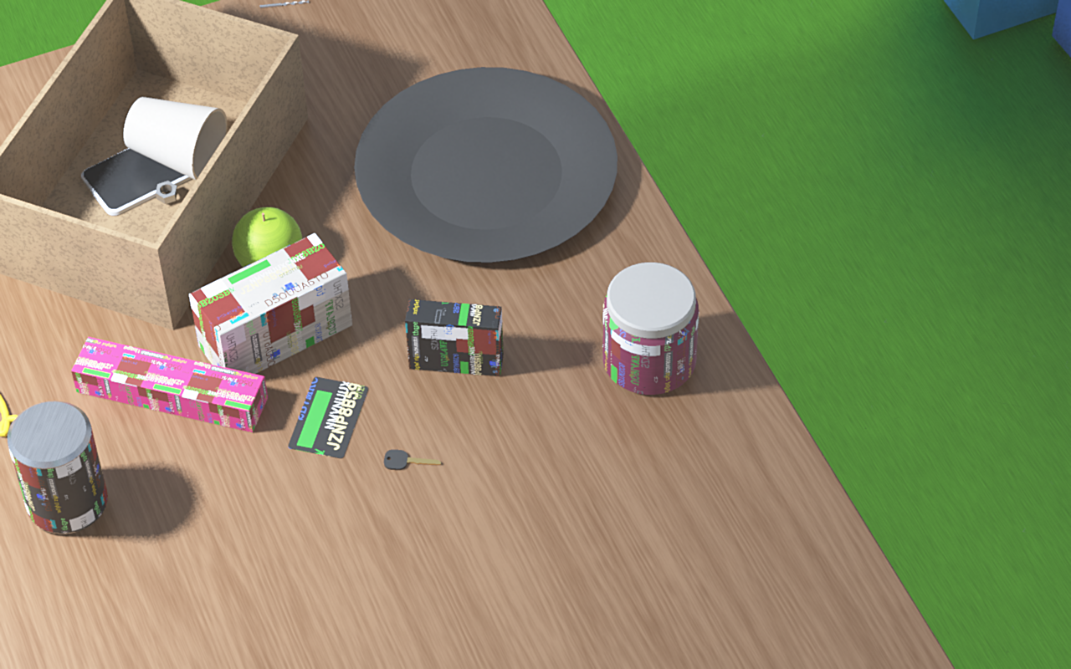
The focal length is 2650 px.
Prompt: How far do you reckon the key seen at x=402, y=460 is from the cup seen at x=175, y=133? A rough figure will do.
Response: 0.4m

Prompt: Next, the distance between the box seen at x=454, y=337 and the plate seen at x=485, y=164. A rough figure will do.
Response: 0.3m

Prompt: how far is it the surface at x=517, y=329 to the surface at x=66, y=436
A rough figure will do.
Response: 0.5m

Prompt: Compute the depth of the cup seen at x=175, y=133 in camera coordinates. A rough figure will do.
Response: 2.6m

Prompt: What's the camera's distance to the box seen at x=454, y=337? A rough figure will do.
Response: 2.5m

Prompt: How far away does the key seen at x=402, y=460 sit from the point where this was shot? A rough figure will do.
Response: 2.4m

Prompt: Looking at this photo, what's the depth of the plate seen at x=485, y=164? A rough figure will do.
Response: 2.7m

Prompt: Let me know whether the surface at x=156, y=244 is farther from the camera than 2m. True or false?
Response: true

